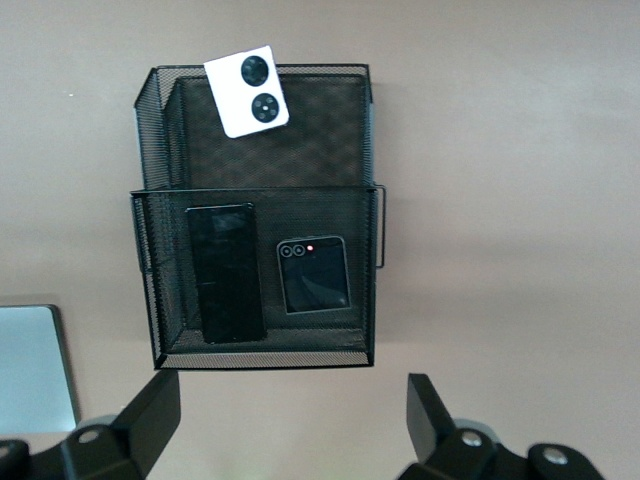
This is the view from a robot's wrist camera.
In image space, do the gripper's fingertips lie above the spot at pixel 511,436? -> Yes.
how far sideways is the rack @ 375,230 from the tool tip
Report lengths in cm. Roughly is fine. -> 7 cm to the right.
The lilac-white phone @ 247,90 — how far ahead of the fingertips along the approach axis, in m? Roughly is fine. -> ~0.28 m.
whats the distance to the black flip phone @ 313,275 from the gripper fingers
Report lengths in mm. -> ~252 mm.
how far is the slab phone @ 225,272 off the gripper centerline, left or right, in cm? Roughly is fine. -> 9 cm to the left.
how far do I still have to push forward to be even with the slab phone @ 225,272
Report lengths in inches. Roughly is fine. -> ~10 in.
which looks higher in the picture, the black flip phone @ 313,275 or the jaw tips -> The black flip phone @ 313,275.
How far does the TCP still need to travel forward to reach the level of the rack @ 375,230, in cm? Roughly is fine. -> ~25 cm.
